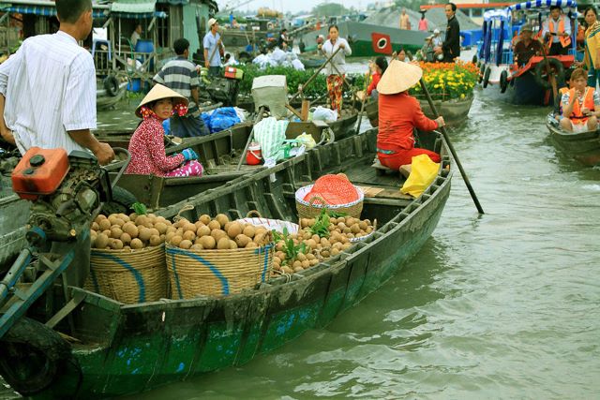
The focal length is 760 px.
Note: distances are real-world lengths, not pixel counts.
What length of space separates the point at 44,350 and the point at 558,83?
45.8ft

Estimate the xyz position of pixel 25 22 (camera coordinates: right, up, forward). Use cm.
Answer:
(-701, 453, 1942)

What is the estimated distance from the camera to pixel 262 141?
8469 millimetres

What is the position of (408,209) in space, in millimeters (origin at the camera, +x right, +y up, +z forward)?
(901, -78, 6324)

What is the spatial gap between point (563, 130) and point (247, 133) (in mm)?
4537

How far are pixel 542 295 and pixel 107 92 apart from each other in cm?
1327

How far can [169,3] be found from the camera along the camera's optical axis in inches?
882

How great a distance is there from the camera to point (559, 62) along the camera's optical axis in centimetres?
1527

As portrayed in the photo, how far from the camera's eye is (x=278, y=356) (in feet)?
16.6

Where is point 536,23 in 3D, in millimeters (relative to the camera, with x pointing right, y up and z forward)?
(5669, 4221, 18203)

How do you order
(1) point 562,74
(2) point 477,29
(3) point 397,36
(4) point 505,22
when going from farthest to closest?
(2) point 477,29
(3) point 397,36
(4) point 505,22
(1) point 562,74

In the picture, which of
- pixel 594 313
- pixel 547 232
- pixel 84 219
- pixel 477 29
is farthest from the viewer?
pixel 477 29

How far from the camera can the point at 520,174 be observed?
10.9 m

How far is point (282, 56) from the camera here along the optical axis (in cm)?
2473

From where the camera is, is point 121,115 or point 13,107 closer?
point 13,107

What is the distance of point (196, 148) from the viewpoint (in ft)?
28.6

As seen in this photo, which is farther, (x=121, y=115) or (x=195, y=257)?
(x=121, y=115)

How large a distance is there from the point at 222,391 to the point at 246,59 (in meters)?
28.0

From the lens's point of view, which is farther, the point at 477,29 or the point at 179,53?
the point at 477,29

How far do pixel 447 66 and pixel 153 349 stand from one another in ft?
36.6

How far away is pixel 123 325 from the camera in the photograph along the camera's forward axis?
394 cm

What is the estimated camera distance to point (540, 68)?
1557cm

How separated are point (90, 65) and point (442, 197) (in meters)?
4.06
